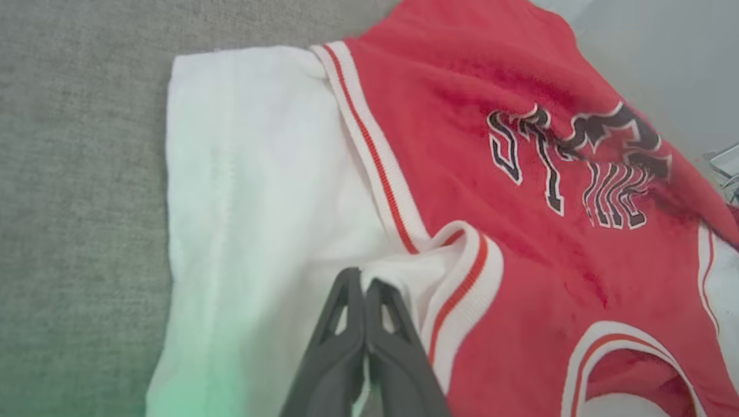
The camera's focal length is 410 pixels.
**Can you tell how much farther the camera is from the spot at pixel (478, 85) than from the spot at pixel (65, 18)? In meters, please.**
0.077 m

